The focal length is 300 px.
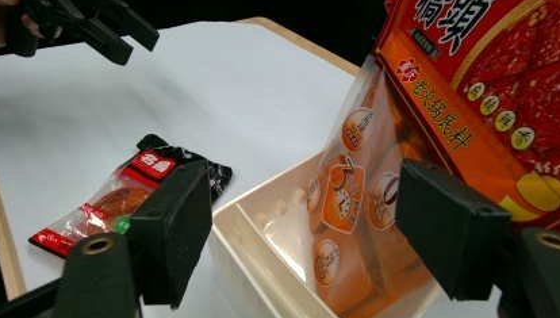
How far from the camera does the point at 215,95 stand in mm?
442

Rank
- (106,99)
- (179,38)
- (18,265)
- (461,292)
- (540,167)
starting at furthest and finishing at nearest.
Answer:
(179,38) → (106,99) → (18,265) → (540,167) → (461,292)

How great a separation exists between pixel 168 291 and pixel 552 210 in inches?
4.74

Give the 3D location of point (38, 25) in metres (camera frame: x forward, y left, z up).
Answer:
(0.270, 0.224, 0.124)

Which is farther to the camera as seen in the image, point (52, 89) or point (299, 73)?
point (299, 73)

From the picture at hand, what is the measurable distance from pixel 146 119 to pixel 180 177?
337mm

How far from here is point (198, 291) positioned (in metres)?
0.236

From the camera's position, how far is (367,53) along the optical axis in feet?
5.615

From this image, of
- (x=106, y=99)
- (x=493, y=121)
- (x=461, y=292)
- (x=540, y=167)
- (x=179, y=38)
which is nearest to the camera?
(x=461, y=292)

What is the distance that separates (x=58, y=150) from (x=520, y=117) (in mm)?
407

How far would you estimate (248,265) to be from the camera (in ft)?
0.801

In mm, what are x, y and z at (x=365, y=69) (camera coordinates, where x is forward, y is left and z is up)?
(235, -69, 72)

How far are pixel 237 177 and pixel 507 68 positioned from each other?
256 mm

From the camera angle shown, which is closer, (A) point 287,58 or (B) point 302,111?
(B) point 302,111

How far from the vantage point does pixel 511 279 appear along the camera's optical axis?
0.063 m

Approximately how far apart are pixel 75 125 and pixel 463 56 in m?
0.410

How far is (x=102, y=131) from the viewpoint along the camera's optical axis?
0.359 metres

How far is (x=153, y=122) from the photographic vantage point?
382mm

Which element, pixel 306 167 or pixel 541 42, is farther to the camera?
pixel 306 167

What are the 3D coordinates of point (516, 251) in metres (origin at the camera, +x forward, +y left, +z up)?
(0.063, -0.051, -0.020)

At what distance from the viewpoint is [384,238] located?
6.74 inches

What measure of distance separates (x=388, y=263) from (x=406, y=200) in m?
0.092

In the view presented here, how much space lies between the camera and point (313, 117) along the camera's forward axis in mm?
425
